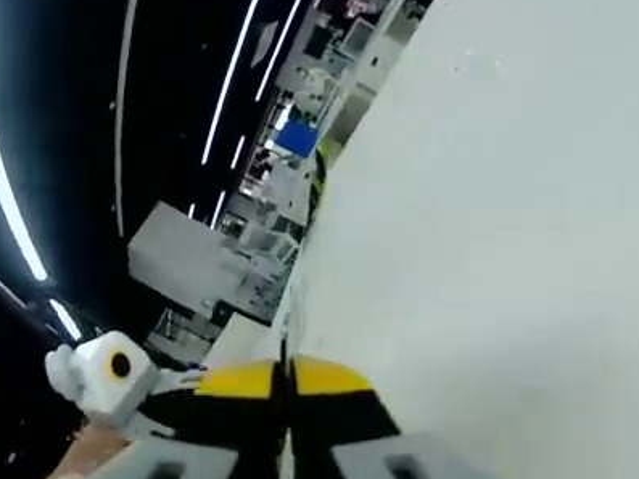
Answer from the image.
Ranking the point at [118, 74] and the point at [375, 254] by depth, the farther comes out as the point at [118, 74].
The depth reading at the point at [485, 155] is 0.26 m.
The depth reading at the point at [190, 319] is 4.70 m.
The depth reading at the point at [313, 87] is 4.81 m.
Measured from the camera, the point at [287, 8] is 4.41 m away.
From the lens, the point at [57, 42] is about 1.50 m away.
